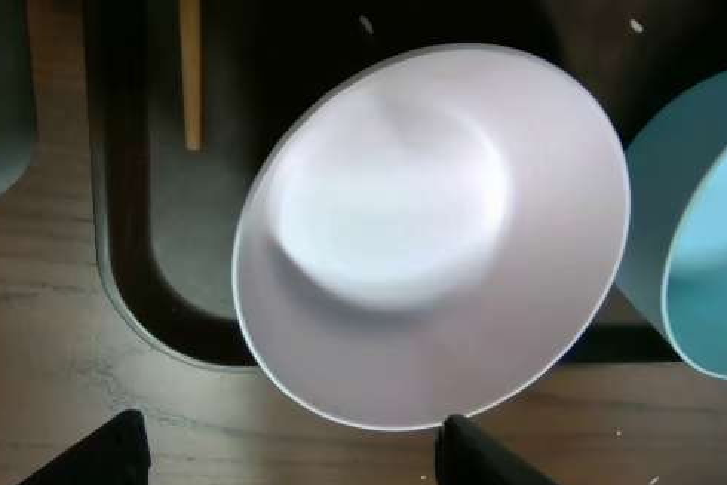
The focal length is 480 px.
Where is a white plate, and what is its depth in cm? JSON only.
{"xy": [433, 223], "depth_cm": 18.3}
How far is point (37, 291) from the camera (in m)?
0.174
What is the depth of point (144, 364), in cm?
19.4
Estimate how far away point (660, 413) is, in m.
0.261
